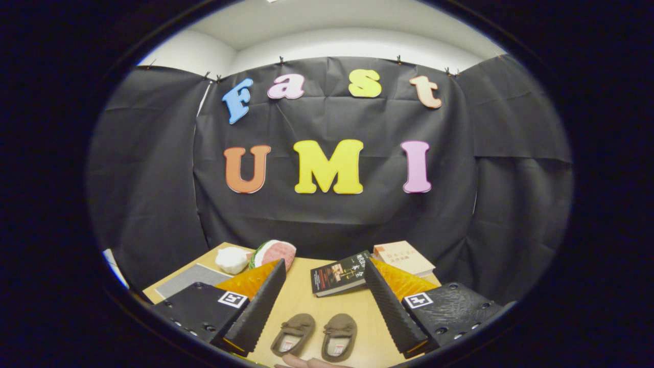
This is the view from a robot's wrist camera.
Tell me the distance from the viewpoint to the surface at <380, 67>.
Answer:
Roughly 78.6 centimetres from the viewpoint.
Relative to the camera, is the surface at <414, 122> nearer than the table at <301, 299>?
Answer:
No
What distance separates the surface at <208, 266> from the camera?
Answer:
I'd say 53.1 centimetres.
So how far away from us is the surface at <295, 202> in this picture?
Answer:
85.4 centimetres.
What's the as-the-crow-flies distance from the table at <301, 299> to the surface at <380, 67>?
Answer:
Estimated: 149.5 centimetres.
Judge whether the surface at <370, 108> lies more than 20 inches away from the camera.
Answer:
Yes
